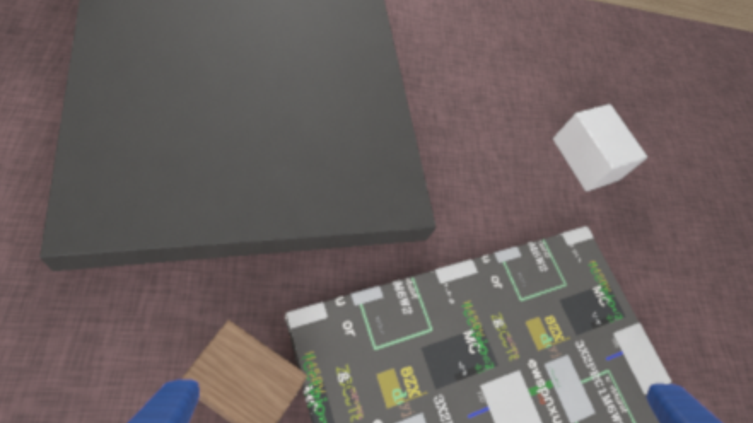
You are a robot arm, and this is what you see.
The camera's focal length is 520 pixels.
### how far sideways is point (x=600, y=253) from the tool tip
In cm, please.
15.9 cm to the right.

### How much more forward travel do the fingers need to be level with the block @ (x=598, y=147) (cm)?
32.0 cm.

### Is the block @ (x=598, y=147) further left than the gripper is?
Nope.

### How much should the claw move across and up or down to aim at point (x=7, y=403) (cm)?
21.7 cm to the left / 13.6 cm down.

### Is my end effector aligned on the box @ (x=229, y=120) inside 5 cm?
Nope.

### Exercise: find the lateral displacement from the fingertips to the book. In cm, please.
5.6 cm to the right.

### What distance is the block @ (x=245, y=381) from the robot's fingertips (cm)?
20.5 cm.

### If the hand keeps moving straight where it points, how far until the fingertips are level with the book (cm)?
19.0 cm.

